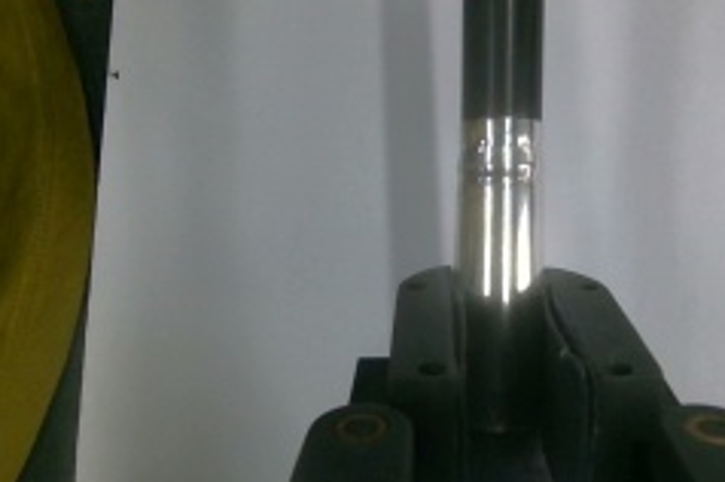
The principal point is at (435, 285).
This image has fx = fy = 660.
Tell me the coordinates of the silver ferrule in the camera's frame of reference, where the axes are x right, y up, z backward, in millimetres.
(8, 3, -87)
